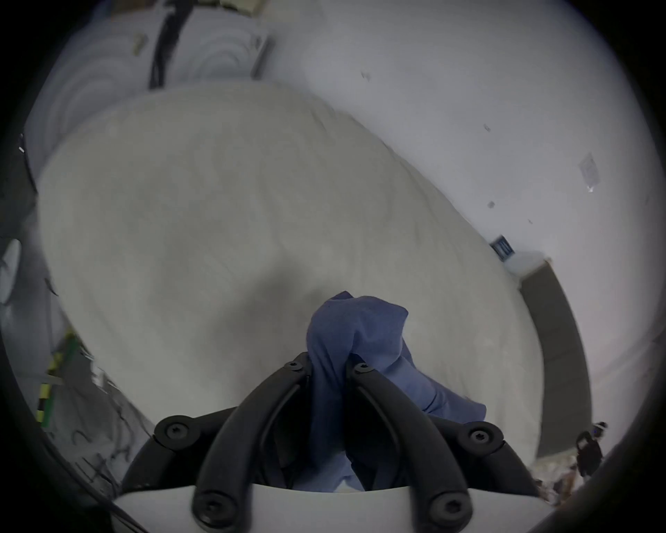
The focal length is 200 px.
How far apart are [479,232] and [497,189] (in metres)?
0.30

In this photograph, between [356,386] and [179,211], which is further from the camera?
[179,211]

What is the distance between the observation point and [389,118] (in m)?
0.82

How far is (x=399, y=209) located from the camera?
47.2 centimetres

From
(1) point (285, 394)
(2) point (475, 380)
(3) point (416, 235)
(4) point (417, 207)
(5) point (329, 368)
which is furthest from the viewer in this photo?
(4) point (417, 207)

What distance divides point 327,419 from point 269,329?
13.0 centimetres

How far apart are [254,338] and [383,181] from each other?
0.52 metres

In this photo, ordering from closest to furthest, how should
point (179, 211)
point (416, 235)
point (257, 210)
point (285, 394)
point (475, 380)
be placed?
point (285, 394), point (179, 211), point (257, 210), point (475, 380), point (416, 235)

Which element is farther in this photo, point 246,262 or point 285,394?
point 246,262

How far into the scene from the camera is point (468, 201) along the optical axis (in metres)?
0.93

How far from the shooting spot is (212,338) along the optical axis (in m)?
0.16

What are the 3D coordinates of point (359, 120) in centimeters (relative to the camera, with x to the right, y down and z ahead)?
(14.2, -79.3, 87.3)

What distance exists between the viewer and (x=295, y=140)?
40.8cm

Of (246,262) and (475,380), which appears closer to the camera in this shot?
(246,262)

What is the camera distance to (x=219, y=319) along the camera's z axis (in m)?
0.17

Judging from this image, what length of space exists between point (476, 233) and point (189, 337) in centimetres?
119.6

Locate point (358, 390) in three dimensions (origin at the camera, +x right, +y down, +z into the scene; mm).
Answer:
(10, 52, 72)

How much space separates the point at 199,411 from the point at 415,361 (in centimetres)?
27.8

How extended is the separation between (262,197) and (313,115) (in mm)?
567

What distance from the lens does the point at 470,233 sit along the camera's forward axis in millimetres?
795

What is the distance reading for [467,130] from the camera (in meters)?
0.69

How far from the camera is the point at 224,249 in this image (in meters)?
0.21

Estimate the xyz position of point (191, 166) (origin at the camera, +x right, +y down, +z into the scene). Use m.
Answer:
(-0.224, -0.160, 0.234)
